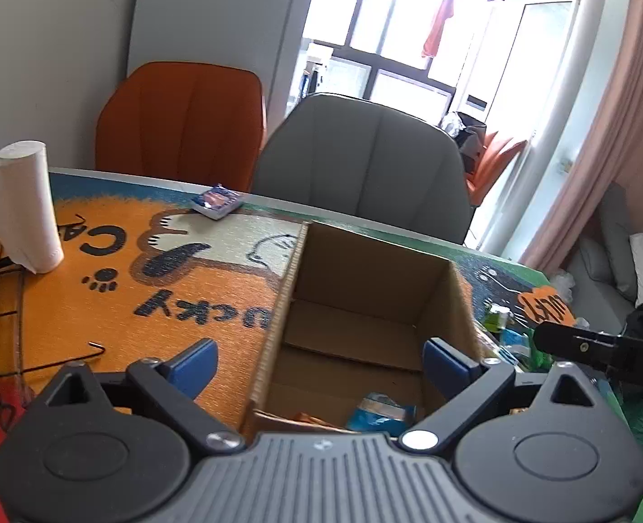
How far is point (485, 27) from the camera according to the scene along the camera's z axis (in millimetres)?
2294

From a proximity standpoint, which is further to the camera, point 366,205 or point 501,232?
point 501,232

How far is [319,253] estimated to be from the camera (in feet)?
1.11

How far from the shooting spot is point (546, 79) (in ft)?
4.85

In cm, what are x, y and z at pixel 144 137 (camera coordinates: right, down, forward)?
(-45.9, -32.2, 75.0)

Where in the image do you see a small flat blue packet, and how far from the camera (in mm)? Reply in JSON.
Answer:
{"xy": [217, 201], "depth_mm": 475}

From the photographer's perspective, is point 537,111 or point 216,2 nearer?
point 216,2

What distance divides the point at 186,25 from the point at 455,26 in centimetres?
281.8

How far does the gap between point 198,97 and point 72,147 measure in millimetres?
392

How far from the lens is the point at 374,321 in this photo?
37.1 centimetres

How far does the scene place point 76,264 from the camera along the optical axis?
1.070 ft

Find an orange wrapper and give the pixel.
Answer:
[303, 416]

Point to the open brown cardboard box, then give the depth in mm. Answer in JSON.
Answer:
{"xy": [459, 302], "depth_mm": 285}

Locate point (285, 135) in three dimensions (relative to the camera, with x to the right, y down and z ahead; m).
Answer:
(-0.072, -0.252, 0.644)

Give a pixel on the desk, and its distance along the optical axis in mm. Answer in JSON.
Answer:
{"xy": [98, 316], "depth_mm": 285}

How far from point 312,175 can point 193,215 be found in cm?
31.1

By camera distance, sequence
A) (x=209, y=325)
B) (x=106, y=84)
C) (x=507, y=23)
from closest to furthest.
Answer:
(x=209, y=325) → (x=106, y=84) → (x=507, y=23)

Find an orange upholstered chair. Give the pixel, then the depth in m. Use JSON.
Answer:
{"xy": [180, 125], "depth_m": 0.768}

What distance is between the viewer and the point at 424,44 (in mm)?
2089

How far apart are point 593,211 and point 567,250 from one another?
0.30 meters

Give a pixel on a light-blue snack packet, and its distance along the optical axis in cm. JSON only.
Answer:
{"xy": [381, 414], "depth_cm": 24.4}

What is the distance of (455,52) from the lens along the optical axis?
2.60m

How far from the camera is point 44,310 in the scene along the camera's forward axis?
0.864 feet
